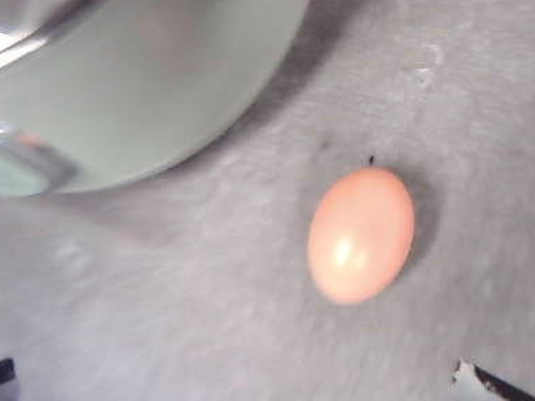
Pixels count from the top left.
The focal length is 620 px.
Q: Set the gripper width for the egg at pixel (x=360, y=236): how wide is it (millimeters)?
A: Something like 43 millimeters.
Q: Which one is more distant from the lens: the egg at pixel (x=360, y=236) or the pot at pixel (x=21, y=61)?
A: The egg, I'd say.
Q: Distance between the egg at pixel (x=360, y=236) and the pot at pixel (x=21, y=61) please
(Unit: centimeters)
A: Roughly 14.5 centimeters.
